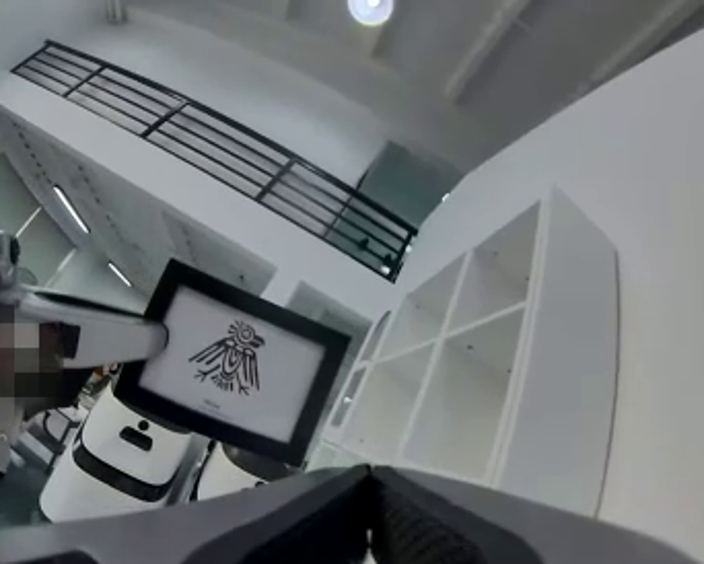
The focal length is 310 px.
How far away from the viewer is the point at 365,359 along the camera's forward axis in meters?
1.244

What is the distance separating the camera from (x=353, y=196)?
345.3 centimetres

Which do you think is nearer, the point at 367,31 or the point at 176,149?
the point at 176,149

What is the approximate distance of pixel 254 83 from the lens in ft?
13.188

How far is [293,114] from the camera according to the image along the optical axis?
4.034 meters

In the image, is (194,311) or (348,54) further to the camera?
(348,54)

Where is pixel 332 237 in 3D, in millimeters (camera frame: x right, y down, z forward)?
(-217, -488, 3409)

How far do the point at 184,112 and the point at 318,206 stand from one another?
200.0 centimetres

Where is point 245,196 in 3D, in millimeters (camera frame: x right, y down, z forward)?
(-1019, -826, 2901)

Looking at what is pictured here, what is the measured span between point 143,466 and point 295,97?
4.535 m

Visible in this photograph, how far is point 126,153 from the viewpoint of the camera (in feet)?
8.758

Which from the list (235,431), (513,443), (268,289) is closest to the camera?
(235,431)

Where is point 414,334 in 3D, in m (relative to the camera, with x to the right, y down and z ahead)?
(0.238, 0.199, 1.150)

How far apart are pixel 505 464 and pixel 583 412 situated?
0.647ft

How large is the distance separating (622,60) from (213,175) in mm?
4630

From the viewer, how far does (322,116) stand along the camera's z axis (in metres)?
4.135

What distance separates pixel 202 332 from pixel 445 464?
0.590 m

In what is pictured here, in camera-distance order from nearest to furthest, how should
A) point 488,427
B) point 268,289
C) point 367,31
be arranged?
point 488,427
point 268,289
point 367,31

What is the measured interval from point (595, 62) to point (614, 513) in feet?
14.377

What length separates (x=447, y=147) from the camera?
425.8cm

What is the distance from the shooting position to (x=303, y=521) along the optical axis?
0.217 ft

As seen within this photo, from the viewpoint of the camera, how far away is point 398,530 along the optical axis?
78 mm

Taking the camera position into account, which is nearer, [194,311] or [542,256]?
[194,311]
